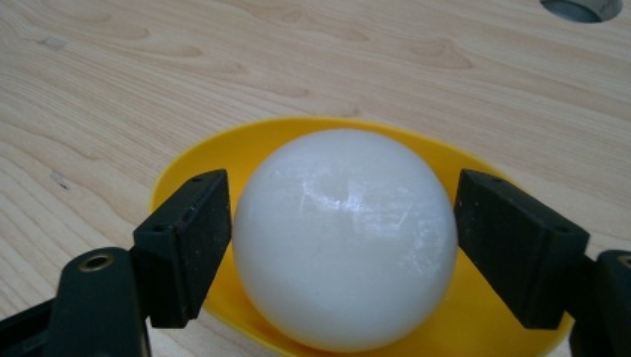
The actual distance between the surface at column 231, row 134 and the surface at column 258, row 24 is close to 6 inches.
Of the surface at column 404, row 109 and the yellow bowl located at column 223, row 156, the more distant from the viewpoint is the surface at column 404, row 109.
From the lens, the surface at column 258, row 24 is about 9 inches away.
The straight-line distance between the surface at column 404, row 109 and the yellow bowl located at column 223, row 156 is 5 inches.
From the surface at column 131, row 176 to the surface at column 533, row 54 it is 10 inches.
